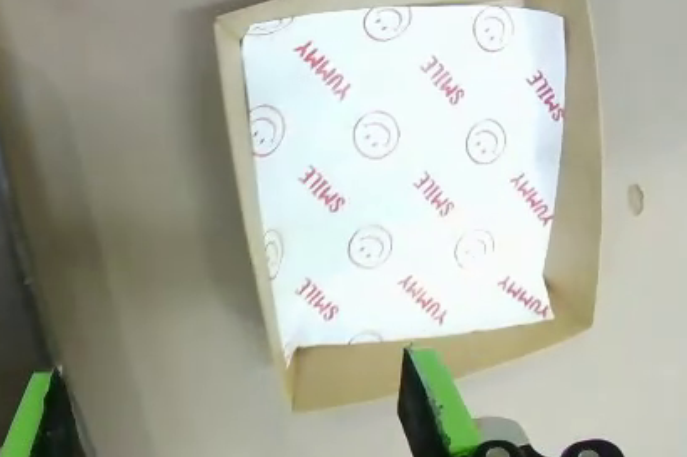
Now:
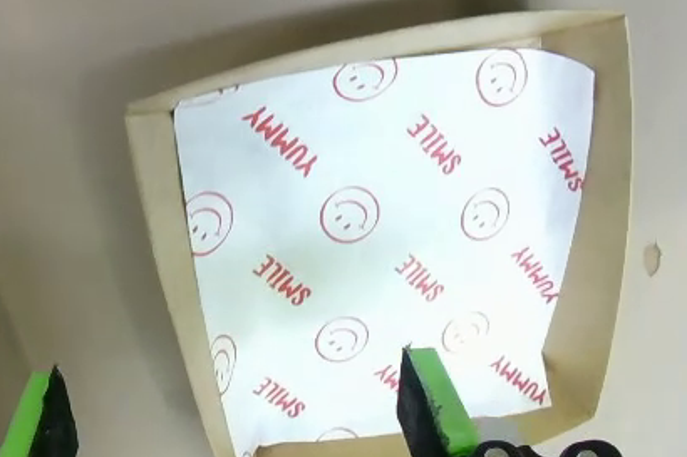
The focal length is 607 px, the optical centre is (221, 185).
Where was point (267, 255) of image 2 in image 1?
[310, 165]
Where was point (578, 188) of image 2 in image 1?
[560, 117]
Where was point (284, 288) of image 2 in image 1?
[323, 196]
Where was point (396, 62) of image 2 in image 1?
[410, 10]
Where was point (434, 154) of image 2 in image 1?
[442, 88]
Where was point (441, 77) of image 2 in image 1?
[445, 25]
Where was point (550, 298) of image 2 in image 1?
[546, 221]
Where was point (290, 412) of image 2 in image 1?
[326, 315]
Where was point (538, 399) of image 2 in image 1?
[542, 313]
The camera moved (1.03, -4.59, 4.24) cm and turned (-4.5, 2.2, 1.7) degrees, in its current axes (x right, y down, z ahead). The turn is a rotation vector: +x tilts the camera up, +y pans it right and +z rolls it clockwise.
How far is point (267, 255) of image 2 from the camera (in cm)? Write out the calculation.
In image 1: (310, 165)
Lens distortion: small
With the camera's turn undone = (310, 165) rotated by (4.5, -2.2, -1.7) degrees = (285, 115)
Parallax in y = 115 − 255 = -140 px
Pixels from centre = 115 − 185 = -70 px
Depth = (focal length × move down − pixels from centre × move ahead) ÷ parallax = (607 × (-4.59) − (-70) × 4.24) ÷ (-140) = (-2786.13 − (-296.8)) ÷ (-140) = -2489.33 ÷ (-140) = 17.8 cm
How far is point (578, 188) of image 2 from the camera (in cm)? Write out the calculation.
In image 1: (560, 117)
Lens distortion: too large to triangulate
Depth ≈ 17.0 cm
